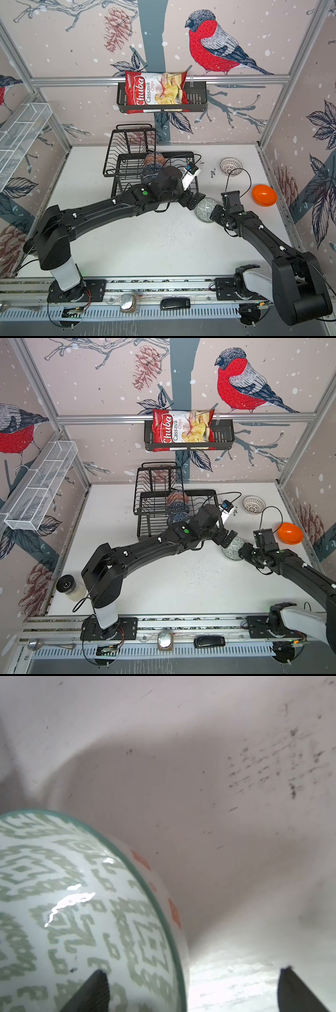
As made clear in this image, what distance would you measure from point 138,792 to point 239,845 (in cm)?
6.2

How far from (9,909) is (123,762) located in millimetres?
93

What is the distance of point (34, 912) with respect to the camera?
0.475 feet

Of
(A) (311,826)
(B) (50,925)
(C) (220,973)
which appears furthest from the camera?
(B) (50,925)

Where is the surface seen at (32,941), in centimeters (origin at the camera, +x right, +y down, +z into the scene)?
(-7.3, 5.0, 14.6)

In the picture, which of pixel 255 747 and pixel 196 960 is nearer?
pixel 255 747

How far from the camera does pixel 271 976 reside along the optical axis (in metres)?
0.119

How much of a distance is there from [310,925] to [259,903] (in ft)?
0.078

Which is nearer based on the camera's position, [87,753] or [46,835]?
[46,835]

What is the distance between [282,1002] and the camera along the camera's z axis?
0.281 feet

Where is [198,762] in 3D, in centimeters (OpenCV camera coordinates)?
(1.6, -3.9, 12.4)

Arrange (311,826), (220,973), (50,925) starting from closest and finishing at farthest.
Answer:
(311,826)
(220,973)
(50,925)

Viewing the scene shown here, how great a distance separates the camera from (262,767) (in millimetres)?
112

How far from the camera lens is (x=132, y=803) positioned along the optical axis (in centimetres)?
14.2

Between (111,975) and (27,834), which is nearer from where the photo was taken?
(27,834)

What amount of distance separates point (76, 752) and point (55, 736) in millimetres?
19

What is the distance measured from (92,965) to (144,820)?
0.084 metres

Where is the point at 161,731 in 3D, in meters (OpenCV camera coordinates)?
(-0.003, -0.056, 0.131)

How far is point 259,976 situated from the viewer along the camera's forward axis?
121 mm

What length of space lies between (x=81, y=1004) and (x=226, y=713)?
0.405 feet

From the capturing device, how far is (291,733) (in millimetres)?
106

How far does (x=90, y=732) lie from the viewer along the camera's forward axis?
149 mm

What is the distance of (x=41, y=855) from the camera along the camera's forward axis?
0.421 feet
